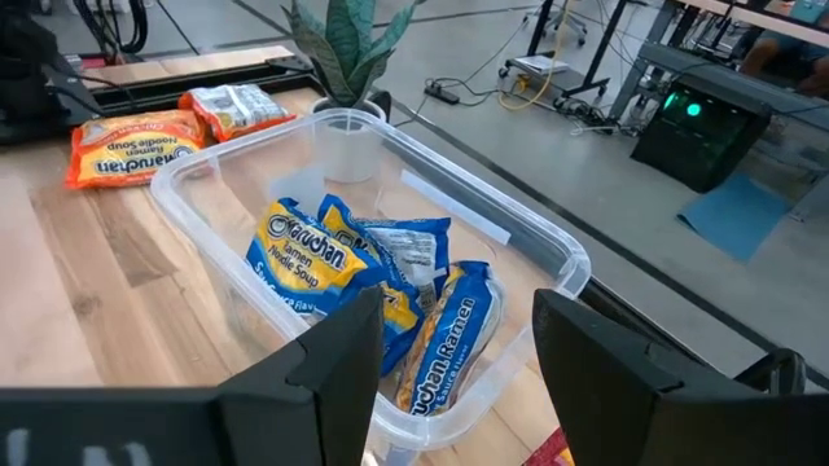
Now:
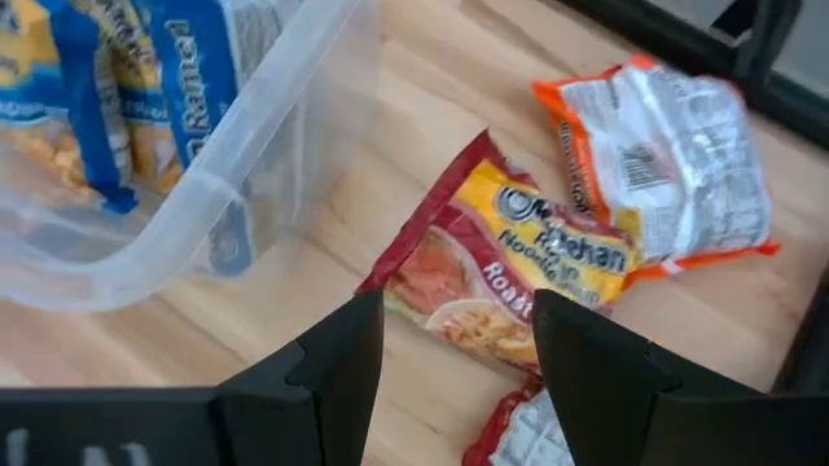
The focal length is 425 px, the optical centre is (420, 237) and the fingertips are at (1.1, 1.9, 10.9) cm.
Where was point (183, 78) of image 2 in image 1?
[453, 325]
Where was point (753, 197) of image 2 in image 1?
out of view
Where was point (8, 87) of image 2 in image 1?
[300, 291]
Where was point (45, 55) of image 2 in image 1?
[341, 283]
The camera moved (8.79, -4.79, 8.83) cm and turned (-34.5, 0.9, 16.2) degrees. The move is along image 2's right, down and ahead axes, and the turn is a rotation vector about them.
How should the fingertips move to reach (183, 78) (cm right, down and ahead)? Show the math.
Match in image 1: (453, 325)
Lens distortion: small
Corrected for the turn = (453, 325) rotated by (34.5, -0.9, -16.2) degrees = (434, 49)
Parallax in x = 434 - 183 = 251 px
Pixels from centre = 434 - 420 = 14 px
Depth = (focal length * move right - pixels from centre * move ahead) / parallax = (425 * 8.79 - 14 * 8.83) / 251 = (3735.75 - 123.62) / 251 = 3612.13 / 251 = 14.4 cm
Right of the camera = (x - centre x) * depth / focal length = (183 - 420) * 14.4 / 425 = -8.0 cm
Down from the camera = (y - centre y) * depth / focal length = (78 - 237) * 14.4 / 425 = -5.4 cm
Offset = (right, down, depth) - fingertips = (-8.0, -5.4, 14.4) - (1.1, 1.9, 10.9) = (-9.1, -7.3, 3.5) cm
Between the fingers? no
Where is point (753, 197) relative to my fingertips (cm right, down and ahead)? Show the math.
Match in image 1: out of view, so can't triangulate
Depth by eye ≈ 24.0 cm
Right of the camera ≈ 19.1 cm
Down from the camera ≈ -2.3 cm
Offset = (right, down, depth) - fingertips = (19.1, -2.3, 24.0) - (1.1, 1.9, 10.9) = (18.0, -4.2, 13.1) cm
Between the fingers? no
